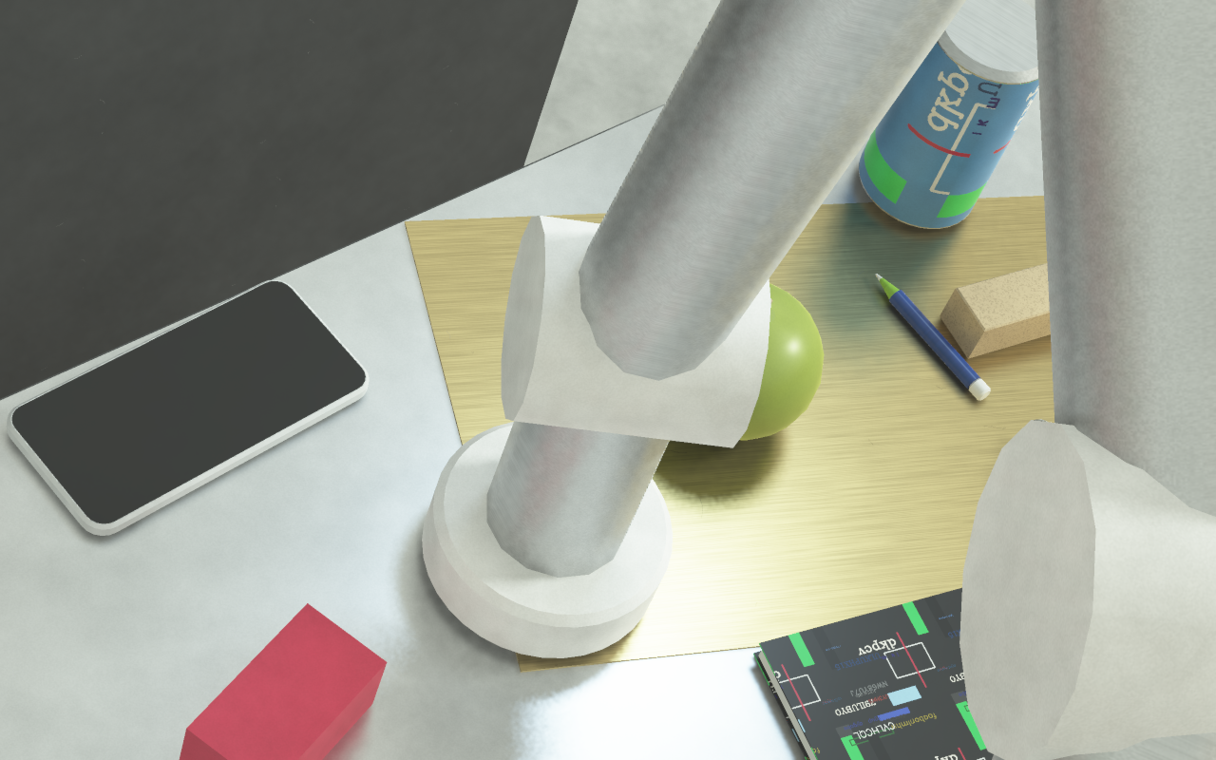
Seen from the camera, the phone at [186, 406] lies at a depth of 1121 millimeters.
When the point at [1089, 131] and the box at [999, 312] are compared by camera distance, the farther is the box at [999, 312].
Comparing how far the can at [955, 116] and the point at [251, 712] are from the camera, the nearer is the point at [251, 712].
